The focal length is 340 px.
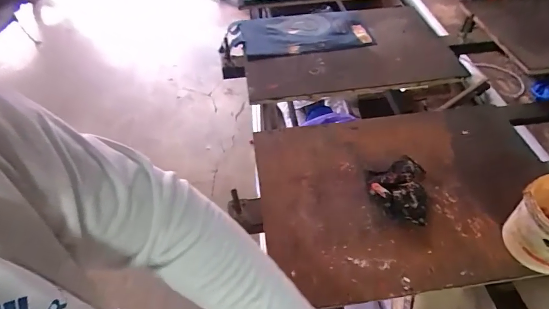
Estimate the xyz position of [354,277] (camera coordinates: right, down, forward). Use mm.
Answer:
(136, 207, 591)

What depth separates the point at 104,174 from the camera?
0.29 meters

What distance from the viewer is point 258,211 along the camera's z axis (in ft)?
2.23

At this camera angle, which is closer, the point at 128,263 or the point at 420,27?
the point at 128,263

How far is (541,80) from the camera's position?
231.4cm

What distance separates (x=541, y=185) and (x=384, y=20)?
74.7cm

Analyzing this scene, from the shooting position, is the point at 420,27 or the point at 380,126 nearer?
the point at 380,126

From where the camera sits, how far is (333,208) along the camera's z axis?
675 mm

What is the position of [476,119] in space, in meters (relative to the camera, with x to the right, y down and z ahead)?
(0.478, -0.083, 0.805)

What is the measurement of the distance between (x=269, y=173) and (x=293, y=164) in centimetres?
5.5

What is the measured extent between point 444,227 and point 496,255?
8.9 cm

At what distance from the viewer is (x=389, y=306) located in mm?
1086

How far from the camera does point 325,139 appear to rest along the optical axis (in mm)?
779

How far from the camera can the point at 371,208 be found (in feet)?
2.19

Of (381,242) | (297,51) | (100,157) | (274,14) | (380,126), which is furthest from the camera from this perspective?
(274,14)

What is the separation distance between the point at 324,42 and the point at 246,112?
121.7 centimetres

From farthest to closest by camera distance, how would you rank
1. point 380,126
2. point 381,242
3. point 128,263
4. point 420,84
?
1. point 420,84
2. point 380,126
3. point 381,242
4. point 128,263

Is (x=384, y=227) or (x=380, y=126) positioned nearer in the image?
(x=384, y=227)

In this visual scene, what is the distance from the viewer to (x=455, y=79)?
3.128 ft

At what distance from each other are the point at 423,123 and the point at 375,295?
41.8cm

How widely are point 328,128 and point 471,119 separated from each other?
34.1 cm

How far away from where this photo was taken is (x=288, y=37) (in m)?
1.10

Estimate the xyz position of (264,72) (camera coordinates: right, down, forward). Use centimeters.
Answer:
(-2.6, -22.5, 93.5)
